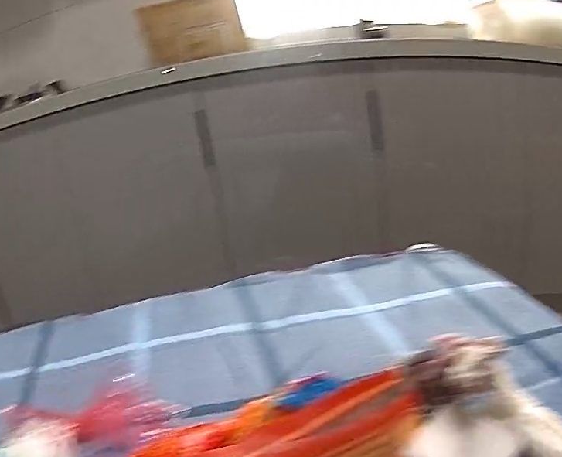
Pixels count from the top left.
> which of pixel (143, 268) and pixel (185, 52) does the camera see from farther away
a) pixel (143, 268)
b) pixel (185, 52)
b)
> Tell me the distance from the viewpoint to pixel (468, 22).
a) 134 cm
b) 85 cm
a)
> In this picture, how far from the camera is pixel (273, 178)?
a) 86 cm
b) 175 cm
c) 123 cm
d) 249 cm
c)
